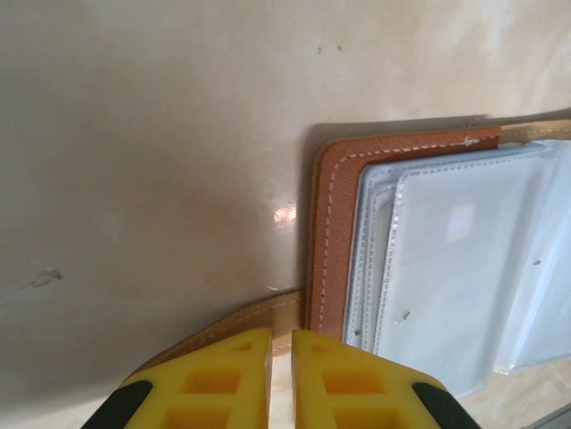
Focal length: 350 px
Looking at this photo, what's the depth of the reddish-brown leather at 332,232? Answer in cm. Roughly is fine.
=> 9 centimeters.
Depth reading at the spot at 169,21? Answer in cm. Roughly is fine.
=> Somewhere near 6 centimeters.
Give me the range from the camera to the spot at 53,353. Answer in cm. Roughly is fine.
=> That's 8 centimeters.
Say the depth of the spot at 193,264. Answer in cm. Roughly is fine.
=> Close to 8 centimeters.
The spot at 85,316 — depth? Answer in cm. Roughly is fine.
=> It's about 8 centimeters away.
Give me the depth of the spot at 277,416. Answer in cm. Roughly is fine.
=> 12 centimeters or so.
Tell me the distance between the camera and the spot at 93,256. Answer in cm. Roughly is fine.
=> 7 centimeters from the camera.
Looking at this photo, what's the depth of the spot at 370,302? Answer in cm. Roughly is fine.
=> Estimated at 10 centimeters.
